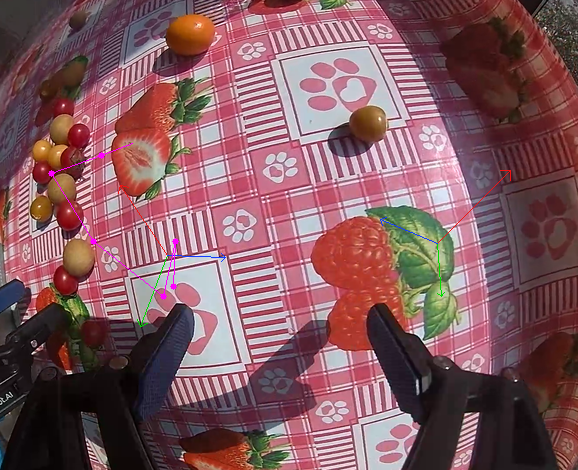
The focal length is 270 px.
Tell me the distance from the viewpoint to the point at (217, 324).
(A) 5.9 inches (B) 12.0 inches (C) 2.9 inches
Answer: A
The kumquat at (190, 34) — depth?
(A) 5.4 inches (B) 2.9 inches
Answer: A
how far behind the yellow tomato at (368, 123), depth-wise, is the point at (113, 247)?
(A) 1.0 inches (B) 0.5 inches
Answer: A
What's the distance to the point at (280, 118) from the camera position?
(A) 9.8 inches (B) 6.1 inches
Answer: B
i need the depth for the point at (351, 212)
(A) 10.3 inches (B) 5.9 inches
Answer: B
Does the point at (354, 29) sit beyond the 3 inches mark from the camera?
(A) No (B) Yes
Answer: B
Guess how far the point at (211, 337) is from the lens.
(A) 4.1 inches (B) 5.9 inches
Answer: B
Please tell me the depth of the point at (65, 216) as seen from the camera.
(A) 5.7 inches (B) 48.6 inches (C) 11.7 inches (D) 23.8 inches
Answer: A
